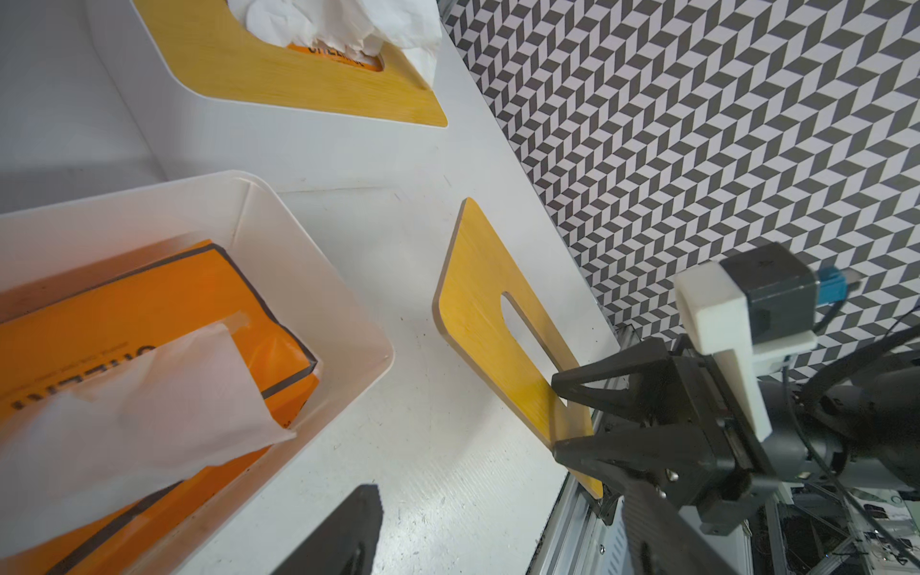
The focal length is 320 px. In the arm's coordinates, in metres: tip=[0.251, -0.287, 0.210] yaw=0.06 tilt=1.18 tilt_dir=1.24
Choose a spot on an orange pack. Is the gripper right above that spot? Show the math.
Orange pack: pixel (110, 316)
Spot straight below the gripper: (296, 509)
Offset right in the picture ≈ -0.112 m
Offset up in the picture ≈ 0.064 m
Picture right, in the arm's axes = (cos(yaw), sin(yaw)) = (cos(0.06), sin(0.06)) = (0.998, 0.060)
Picture up, in the arm's axes = (-sin(yaw), cos(yaw)) = (-0.060, 0.998)
Move = offset right × picture right + offset up × picture up = -0.112 × (0.998, 0.060) + 0.064 × (-0.060, 0.998) = (-0.116, 0.057) m
Goal = tip + move = (0.251, -0.287) + (-0.116, 0.057) = (0.135, -0.230) m
Distance to move = √((-0.116)² + 0.057²) = 0.129 m
Lined up (within 0.02 m)? 0.129 ≥ 0.02, so no
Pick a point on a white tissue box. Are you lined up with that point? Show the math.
White tissue box: pixel (206, 134)
Spot straight below the gripper: (296, 509)
Offset right in the picture ≈ -0.122 m
Offset up in the picture ≈ 0.180 m
Picture right, in the arm's axes = (cos(yaw), sin(yaw)) = (cos(0.06), sin(0.06)) = (0.998, 0.060)
Picture up, in the arm's axes = (-sin(yaw), cos(yaw)) = (-0.060, 0.998)
Move = offset right × picture right + offset up × picture up = -0.122 × (0.998, 0.060) + 0.180 × (-0.060, 0.998) = (-0.133, 0.172) m
Goal = tip + move = (0.251, -0.287) + (-0.133, 0.172) = (0.118, -0.115) m
Distance to move = √((-0.133)² + 0.172²) = 0.217 m
Lined up (within 0.02 m)? 0.217 ≥ 0.02, so no
